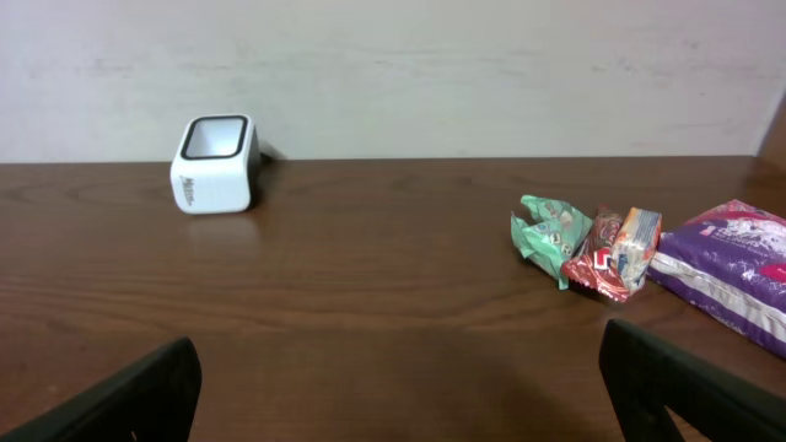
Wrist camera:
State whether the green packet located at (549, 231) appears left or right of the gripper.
right
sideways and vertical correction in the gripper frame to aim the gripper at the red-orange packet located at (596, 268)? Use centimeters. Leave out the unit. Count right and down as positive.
(16.7, 9.9)
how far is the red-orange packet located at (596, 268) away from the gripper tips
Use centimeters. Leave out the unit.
28.4
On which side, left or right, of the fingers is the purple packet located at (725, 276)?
right
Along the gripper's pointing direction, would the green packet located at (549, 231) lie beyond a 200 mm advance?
Yes
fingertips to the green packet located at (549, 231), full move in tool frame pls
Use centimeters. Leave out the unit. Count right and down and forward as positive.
(14.5, 9.0, 25.7)
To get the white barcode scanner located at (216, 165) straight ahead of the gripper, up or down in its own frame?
down
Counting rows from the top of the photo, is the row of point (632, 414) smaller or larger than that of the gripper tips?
Larger
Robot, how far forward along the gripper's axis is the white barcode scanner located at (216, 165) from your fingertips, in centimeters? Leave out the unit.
36.1
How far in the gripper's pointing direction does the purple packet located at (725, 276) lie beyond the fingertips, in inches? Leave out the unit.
7.4
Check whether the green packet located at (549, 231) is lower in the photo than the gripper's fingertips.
No
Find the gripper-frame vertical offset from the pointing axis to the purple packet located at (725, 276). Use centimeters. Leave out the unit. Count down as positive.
9.6
